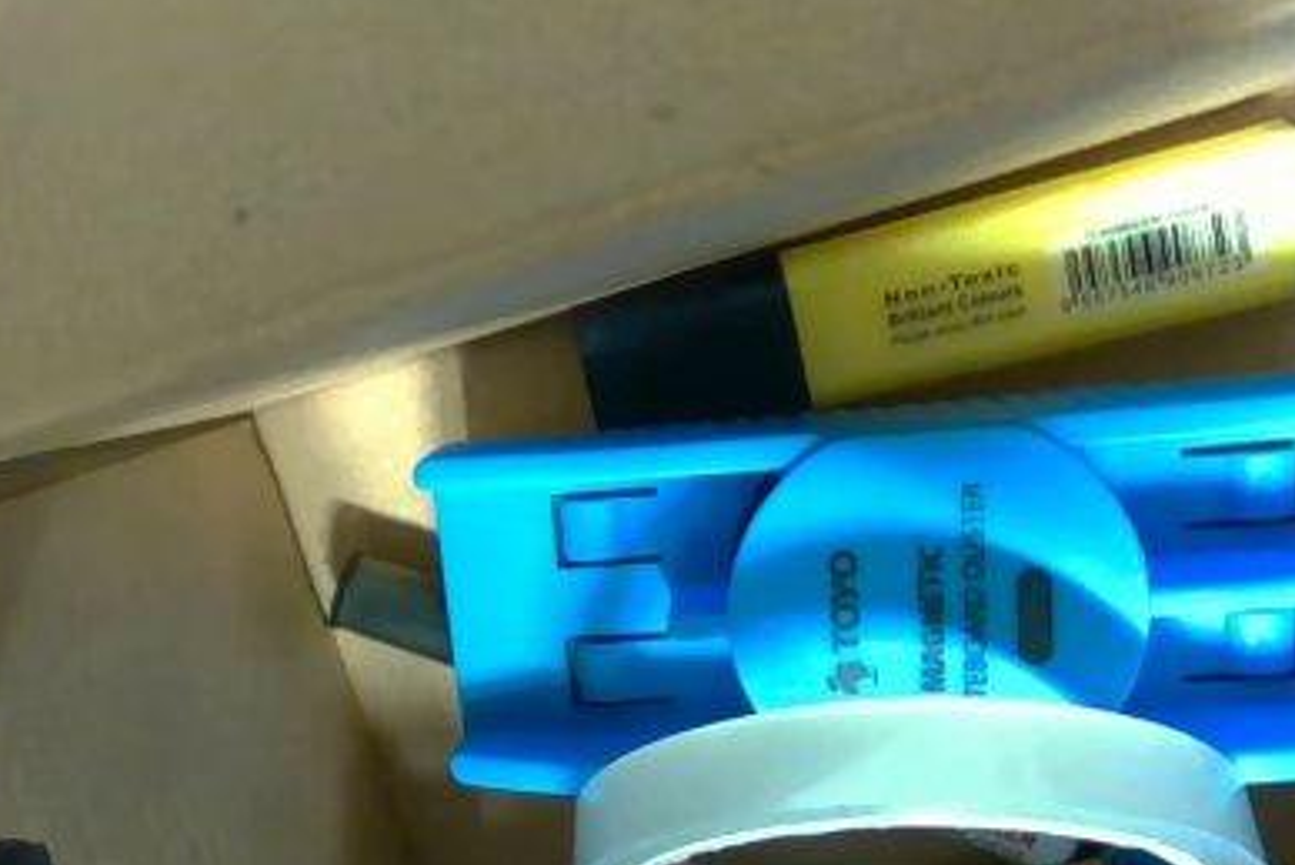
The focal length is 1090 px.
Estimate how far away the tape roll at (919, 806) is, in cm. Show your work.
Real span ≈ 7.7 cm
Edges: (579, 829), (1253, 829)
Apparent span = 1253 - 579 = 674 px
Distance from the camera = focal length * real span / apparent span = 1090 * 7.7 / 674 = 12.5 cm
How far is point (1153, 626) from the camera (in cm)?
14.5
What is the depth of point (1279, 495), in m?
0.14
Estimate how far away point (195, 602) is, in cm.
16.1
